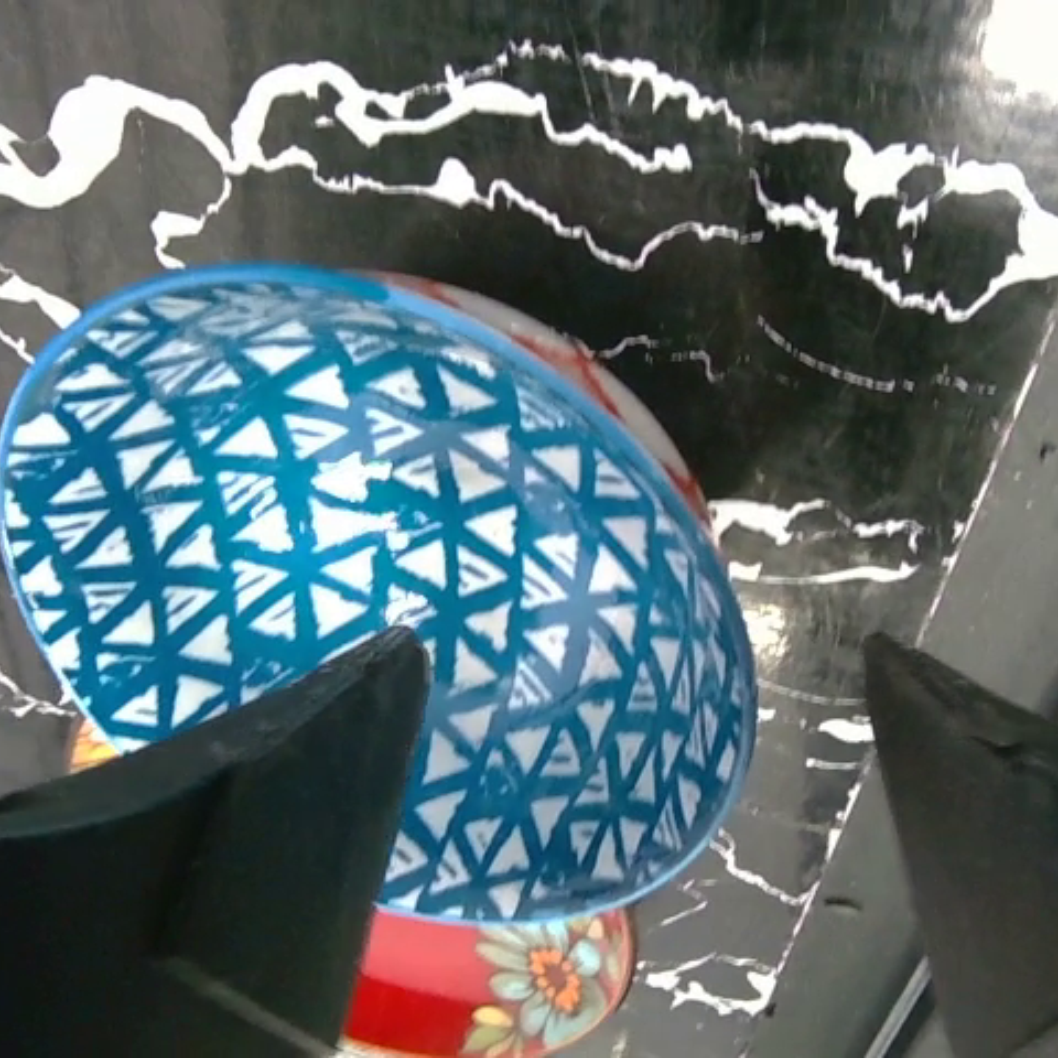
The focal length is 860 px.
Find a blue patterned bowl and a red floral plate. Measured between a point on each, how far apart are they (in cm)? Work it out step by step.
Blue patterned bowl: pixel (369, 598), depth ≈ 17.6 cm
Red floral plate: pixel (501, 979), depth ≈ 25.0 cm
Offset across the image ≈ 11.8 cm
Depth offset = 25.0 - 17.6 = 7.4 cm
Straight-line distance = √(offset across the image² + depth offset²) = √(11.8² + 7.4²) = 13.9 cm
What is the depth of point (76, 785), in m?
0.08
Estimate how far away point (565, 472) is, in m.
0.16
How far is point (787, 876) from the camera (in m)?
0.22
